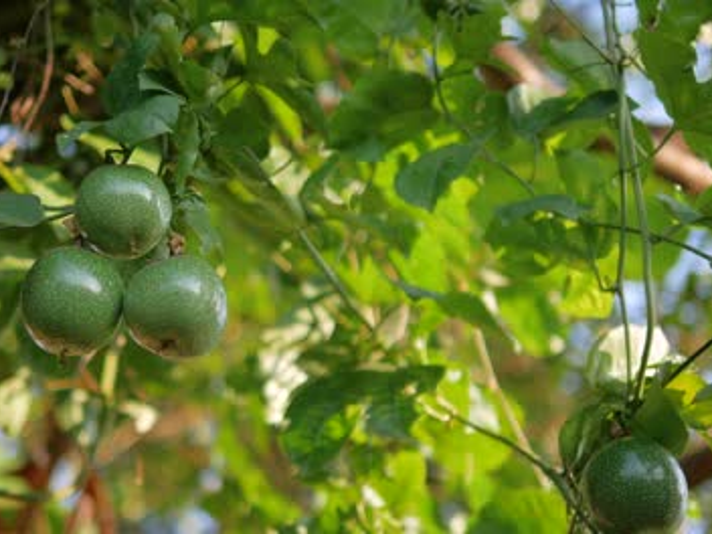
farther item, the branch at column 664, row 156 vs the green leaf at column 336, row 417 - the branch
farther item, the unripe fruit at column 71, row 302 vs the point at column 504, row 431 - the point at column 504, row 431
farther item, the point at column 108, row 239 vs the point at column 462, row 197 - the point at column 462, row 197
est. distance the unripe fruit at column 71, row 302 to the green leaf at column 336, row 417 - 1 foot
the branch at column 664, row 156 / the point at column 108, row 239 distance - 2 feet
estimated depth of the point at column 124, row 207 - 3 feet
